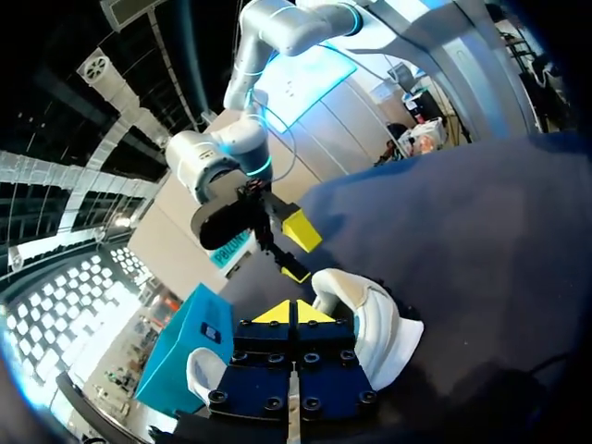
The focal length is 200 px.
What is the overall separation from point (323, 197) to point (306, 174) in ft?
4.915

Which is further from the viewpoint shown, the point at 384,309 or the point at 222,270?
the point at 222,270

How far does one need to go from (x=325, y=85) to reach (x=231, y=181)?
179.3cm

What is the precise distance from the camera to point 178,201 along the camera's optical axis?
201.8 cm

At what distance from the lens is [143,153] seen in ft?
16.026

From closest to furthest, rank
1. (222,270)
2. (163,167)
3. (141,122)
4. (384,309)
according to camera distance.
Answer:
(384,309) → (222,270) → (141,122) → (163,167)

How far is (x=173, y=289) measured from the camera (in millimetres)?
2190

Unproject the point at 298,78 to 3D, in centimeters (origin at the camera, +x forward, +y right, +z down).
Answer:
(147.0, 3.7, -141.2)

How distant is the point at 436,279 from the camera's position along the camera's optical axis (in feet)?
0.585

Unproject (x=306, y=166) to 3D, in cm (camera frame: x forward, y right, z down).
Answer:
(214.4, 13.8, -67.6)

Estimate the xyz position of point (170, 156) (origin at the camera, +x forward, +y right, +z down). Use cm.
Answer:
(33.0, -25.8, -14.6)

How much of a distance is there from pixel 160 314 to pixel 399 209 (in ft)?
14.604

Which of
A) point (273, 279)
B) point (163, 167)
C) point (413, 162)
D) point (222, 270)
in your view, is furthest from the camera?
point (163, 167)

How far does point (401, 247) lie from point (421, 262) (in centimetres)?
5.1

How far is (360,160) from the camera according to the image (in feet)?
7.775

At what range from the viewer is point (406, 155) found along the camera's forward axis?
1928mm

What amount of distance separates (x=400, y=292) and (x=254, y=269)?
0.598 m

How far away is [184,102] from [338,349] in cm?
696.4

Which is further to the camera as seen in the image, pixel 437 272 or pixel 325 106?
pixel 325 106

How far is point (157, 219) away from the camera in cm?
200.6

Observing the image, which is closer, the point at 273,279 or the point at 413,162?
the point at 413,162

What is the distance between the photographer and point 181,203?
2033 mm

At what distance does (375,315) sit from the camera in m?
0.127
